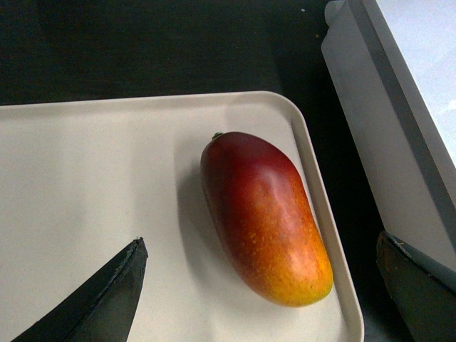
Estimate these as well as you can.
Q1. For the mango at <264, 216>, is its width over 2 centimetres? (yes/no)
A1. Yes.

Q2. I'm curious how long the mango at <264, 216> is.
A2. 10.9 centimetres.

Q3. How far does the camera sit from the mango at <264, 216>?
A3. 15.1 centimetres.

